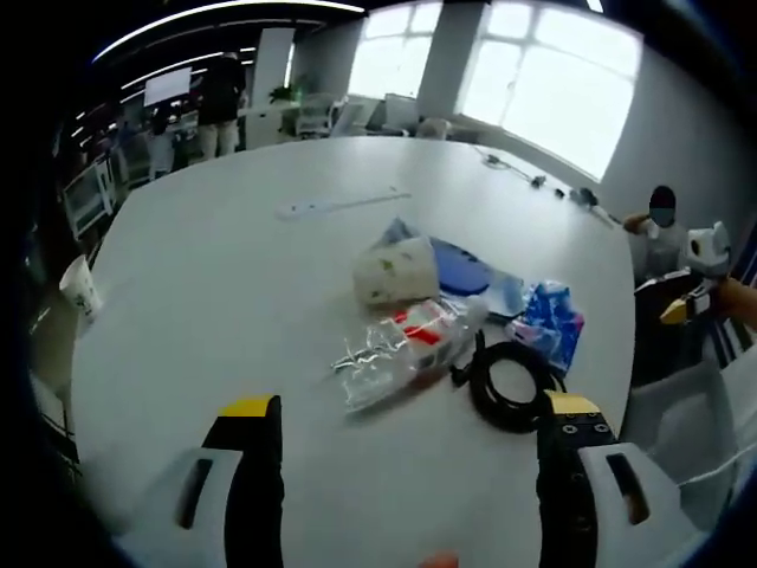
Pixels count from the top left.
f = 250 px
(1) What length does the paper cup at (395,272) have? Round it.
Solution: 8 cm
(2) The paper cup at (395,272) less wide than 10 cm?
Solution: yes
